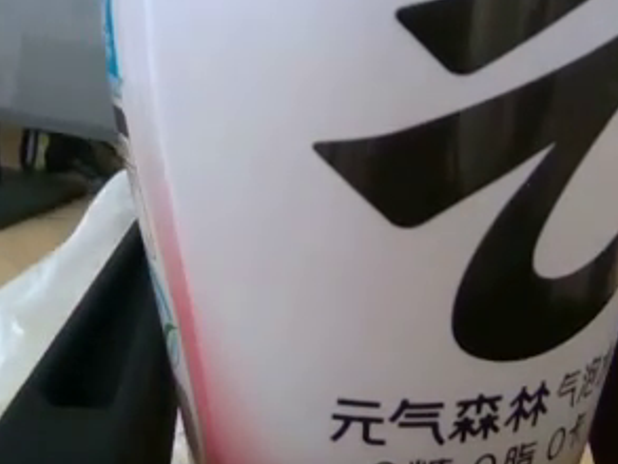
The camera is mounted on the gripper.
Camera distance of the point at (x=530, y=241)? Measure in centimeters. 6.8 cm
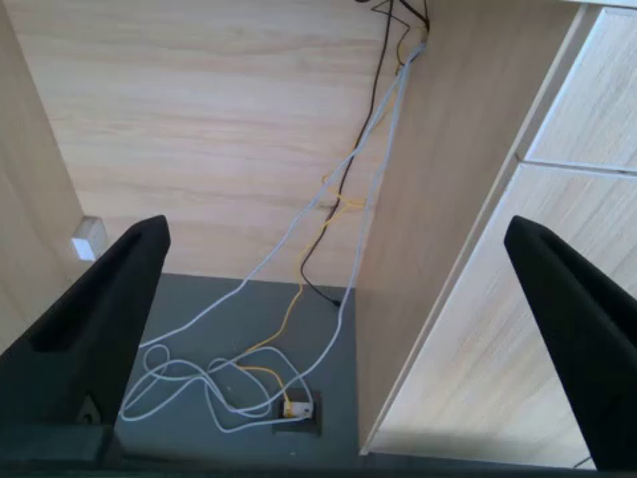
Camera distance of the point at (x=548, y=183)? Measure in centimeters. 39.8 cm
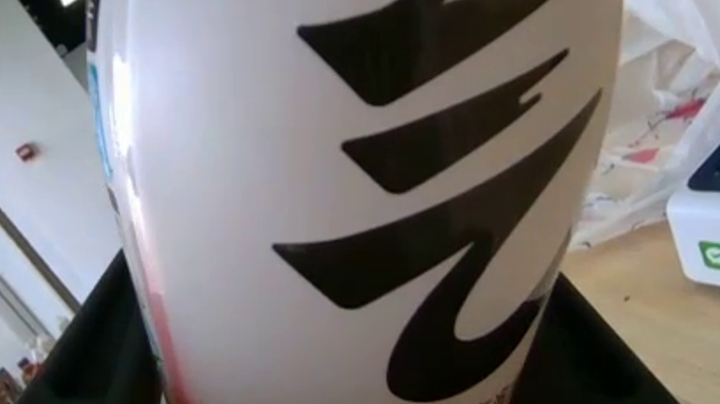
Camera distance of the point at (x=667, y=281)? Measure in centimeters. 37.2 cm
